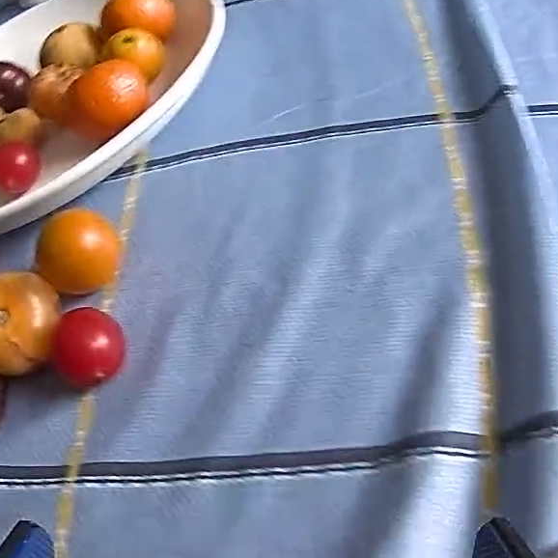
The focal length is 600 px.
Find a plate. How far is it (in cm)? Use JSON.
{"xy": [82, 168], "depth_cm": 25.1}
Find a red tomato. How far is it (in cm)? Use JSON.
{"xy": [88, 342], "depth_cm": 22.2}
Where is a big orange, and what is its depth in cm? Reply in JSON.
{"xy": [142, 7], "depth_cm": 30.4}
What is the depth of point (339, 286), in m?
0.231
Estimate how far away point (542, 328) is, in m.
0.191
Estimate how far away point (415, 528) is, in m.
0.178
